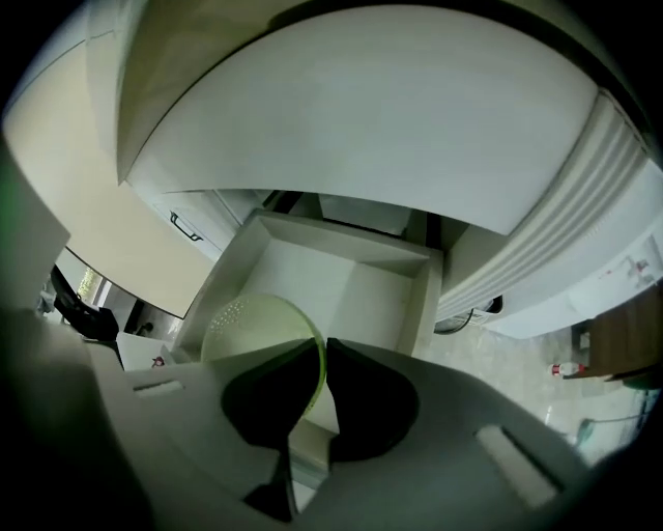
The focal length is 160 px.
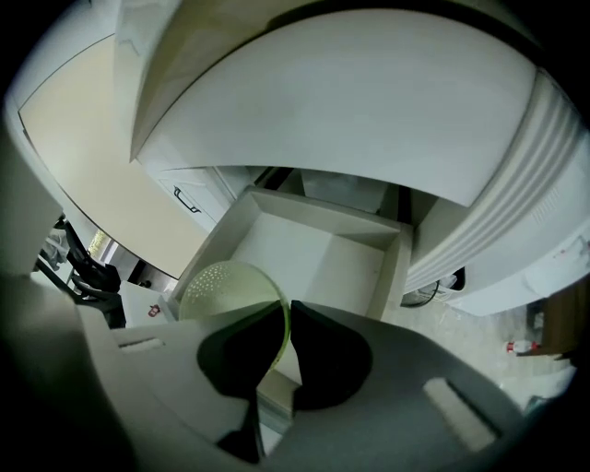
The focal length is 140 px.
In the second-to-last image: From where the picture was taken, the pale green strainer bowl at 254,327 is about 12.9 cm away.
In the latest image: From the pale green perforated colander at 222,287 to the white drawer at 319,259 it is 13.3 cm.
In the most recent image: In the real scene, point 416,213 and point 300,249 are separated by 18.1 cm, point to point.
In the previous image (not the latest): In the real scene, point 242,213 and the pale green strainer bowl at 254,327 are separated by 18.6 cm, point to point.
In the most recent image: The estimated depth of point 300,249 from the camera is 21.6 cm.
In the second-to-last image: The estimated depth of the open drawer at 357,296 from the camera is 19.6 cm.
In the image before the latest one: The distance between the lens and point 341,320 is 18.9 cm.
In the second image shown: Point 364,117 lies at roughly 5.8 cm from the camera.
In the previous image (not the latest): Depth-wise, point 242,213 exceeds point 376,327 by 5.0 cm.
